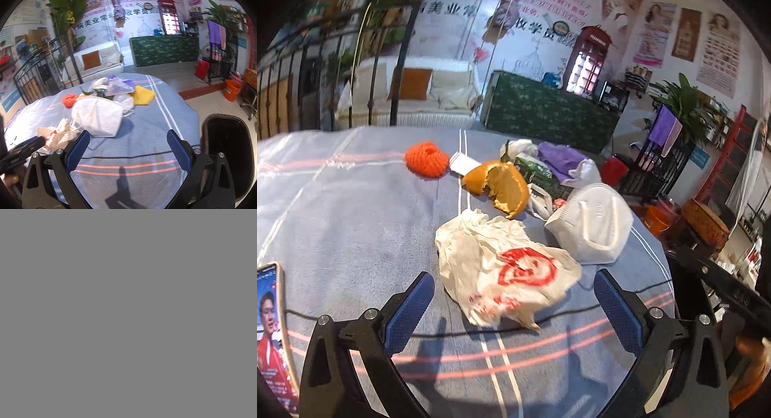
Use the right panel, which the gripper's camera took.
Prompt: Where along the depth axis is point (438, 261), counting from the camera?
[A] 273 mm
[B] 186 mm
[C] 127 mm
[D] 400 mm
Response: [B] 186 mm

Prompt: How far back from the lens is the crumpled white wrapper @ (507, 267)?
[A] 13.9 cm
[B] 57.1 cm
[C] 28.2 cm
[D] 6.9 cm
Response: [A] 13.9 cm

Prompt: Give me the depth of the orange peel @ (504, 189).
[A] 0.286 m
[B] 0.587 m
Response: [A] 0.286 m

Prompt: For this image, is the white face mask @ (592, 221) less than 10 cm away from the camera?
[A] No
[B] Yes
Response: [A] No

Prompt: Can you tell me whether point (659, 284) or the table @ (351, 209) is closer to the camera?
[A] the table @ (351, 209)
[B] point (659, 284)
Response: [A] the table @ (351, 209)

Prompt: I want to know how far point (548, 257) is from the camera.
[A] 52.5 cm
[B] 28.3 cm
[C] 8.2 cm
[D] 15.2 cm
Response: [D] 15.2 cm

